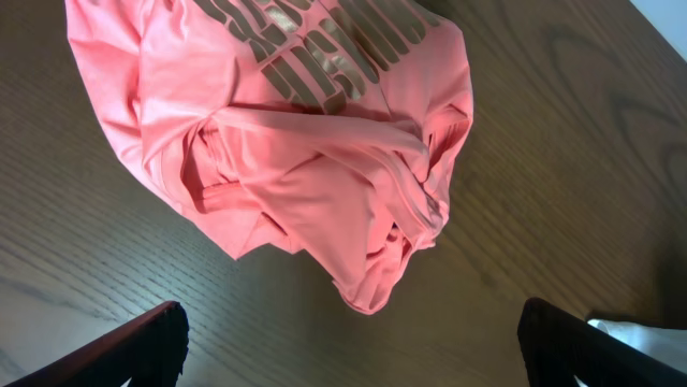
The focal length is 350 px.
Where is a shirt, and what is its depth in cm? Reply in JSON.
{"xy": [301, 161], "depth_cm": 27.2}
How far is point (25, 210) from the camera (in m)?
0.245
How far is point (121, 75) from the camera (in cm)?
23.6
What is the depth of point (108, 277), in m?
0.260
